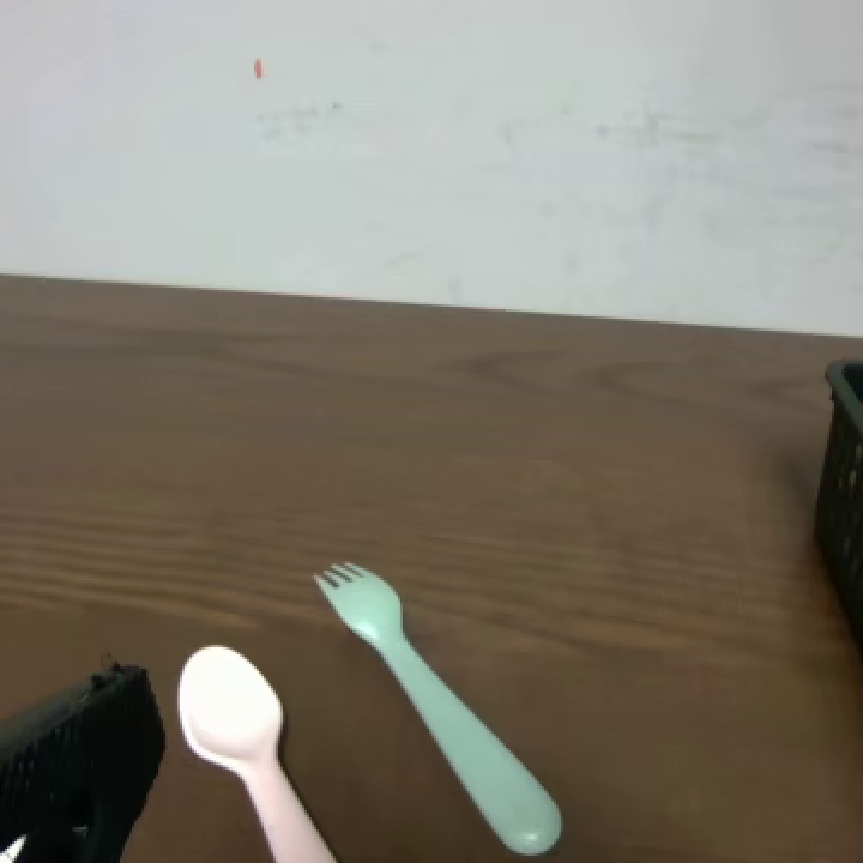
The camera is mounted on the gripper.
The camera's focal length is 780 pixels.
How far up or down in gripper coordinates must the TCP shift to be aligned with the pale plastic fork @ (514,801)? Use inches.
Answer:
Down 5.9 inches
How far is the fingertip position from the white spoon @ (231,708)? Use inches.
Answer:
About 8.6 inches
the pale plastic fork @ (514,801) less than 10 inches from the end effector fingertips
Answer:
Yep
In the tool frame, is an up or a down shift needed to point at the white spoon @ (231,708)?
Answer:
Down
